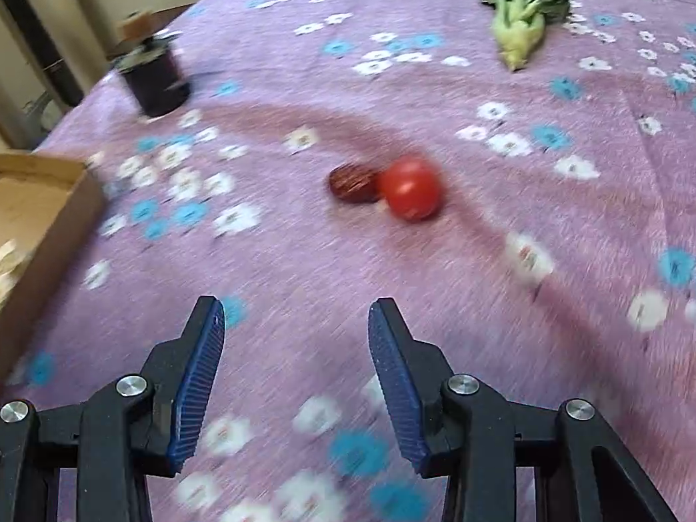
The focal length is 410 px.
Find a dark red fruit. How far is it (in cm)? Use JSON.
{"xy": [353, 183], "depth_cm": 21.1}
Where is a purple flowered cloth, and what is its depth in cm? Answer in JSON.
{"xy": [583, 250], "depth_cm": 15.3}
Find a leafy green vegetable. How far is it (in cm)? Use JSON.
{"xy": [521, 13], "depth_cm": 26.5}
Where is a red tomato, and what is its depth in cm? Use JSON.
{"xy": [411, 189], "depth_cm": 18.6}
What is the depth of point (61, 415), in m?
0.069
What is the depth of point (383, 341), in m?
0.102
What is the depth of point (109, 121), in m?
0.366
